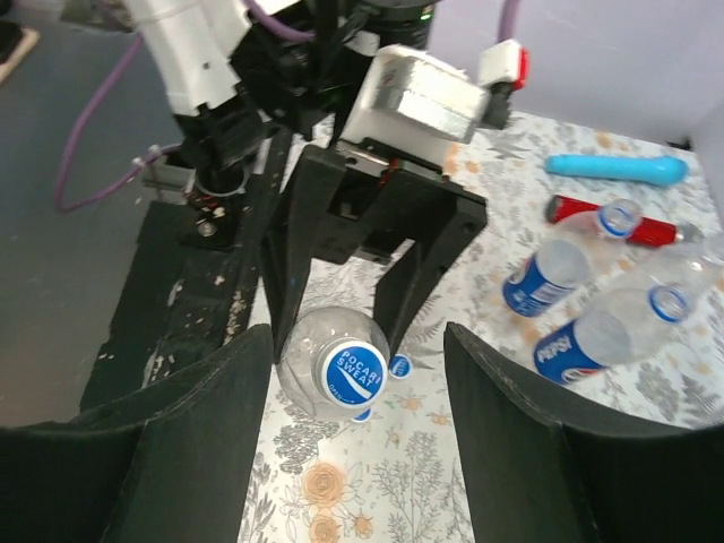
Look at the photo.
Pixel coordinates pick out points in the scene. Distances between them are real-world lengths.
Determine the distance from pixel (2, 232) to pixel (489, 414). 23.7 inches
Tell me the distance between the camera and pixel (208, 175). 20.7 inches
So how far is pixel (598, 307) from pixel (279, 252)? 11.5 inches
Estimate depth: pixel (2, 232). 19.7 inches
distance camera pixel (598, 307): 15.3 inches
